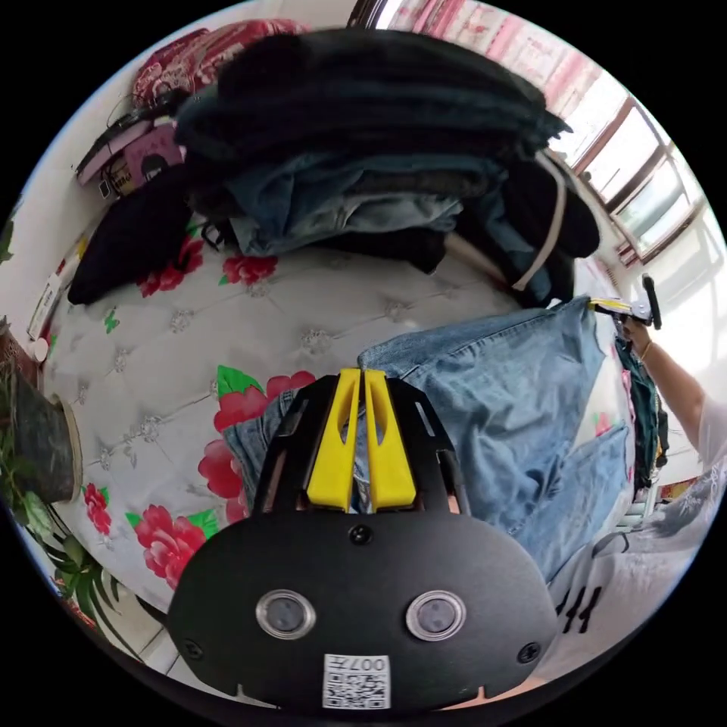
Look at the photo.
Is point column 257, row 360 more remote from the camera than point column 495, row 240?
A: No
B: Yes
A
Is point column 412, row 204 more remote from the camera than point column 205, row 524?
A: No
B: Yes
B
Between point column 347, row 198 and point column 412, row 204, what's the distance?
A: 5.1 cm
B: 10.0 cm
B
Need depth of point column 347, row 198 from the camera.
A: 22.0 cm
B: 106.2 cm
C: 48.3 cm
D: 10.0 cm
A
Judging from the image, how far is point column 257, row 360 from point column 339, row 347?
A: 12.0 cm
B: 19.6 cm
A
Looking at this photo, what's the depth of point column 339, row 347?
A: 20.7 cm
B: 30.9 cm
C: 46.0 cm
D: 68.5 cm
B
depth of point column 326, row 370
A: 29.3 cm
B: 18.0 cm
A
